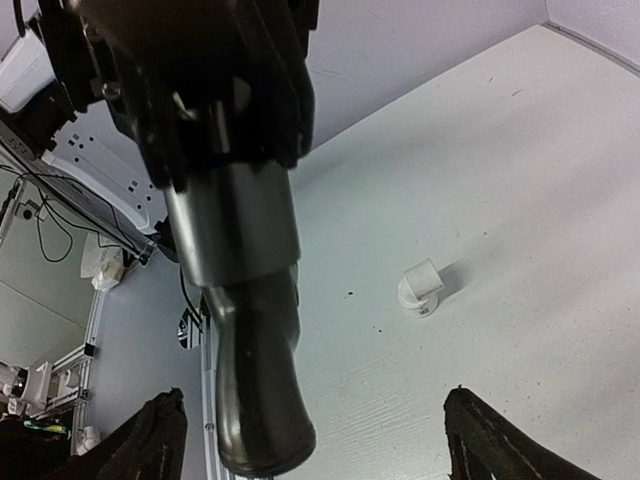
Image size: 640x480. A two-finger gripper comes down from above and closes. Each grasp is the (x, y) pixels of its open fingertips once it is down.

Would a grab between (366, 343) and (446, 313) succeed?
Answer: No

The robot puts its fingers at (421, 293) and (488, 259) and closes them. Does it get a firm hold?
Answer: No

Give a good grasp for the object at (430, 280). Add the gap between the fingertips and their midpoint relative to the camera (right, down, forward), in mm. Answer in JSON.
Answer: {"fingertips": [[387, 308], [455, 271]], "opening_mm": 81, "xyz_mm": [112, 52, 343]}

